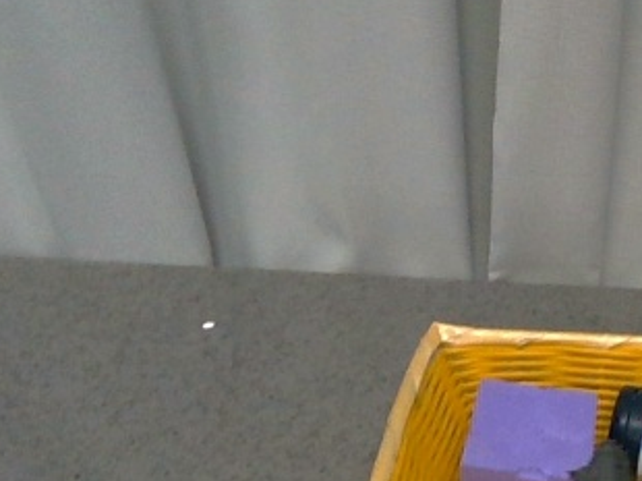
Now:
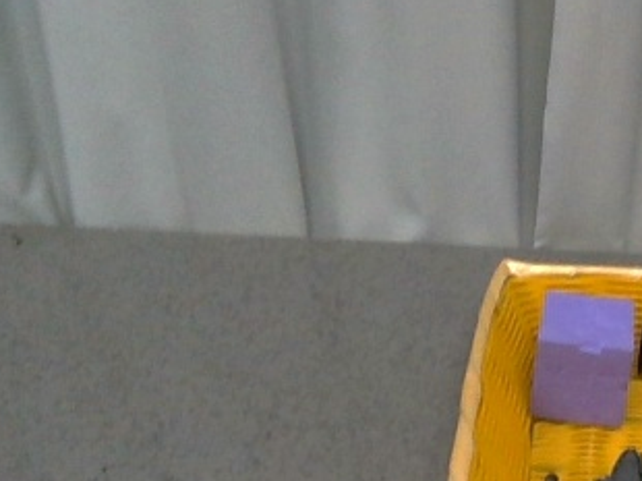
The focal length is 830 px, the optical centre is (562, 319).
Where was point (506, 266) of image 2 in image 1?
[437, 330]
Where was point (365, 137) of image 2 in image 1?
[274, 147]
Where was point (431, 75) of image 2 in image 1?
[350, 72]
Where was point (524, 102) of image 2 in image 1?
[472, 105]
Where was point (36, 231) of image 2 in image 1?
out of view
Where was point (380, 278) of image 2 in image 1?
[293, 326]
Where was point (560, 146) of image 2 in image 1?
[515, 162]
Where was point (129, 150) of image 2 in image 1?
out of view
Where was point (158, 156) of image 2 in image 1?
[16, 170]
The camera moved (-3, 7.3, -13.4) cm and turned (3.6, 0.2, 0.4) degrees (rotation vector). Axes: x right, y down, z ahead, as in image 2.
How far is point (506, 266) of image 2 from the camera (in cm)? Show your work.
Same point in image 1: (437, 330)
Lens distortion: small
Corrected for the turn = (437, 330) rotated by (-3.6, -0.2, -0.4) degrees = (434, 383)
Parallax in y = 383 - 266 = 117 px
Pixels from centre = 383 - 319 = 64 px
Depth = (focal length × move down - pixels from centre × move ahead) / parallax = (830 × 7.3 - 64 × (-13.4)) / 117 = (6059 - (-857.6)) / 117 = 6916.6 / 117 = 59.1 cm
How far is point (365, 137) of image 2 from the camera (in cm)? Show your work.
Same point in image 1: (274, 147)
Lens distortion: small
Corrected for the turn = (274, 147) rotated by (-3.6, -0.2, -0.4) degrees = (273, 203)
Parallax in x = 273 - 365 = -92 px
Pixels from centre = 273 - 562 = -289 px
Depth = (focal length × move right - pixels from centre × move ahead) / parallax = (830 × (-3) - (-289) × (-13.4)) / (-92) = (-2490 - 3872.6) / (-92) = -6362.6 / (-92) = 69.2 cm
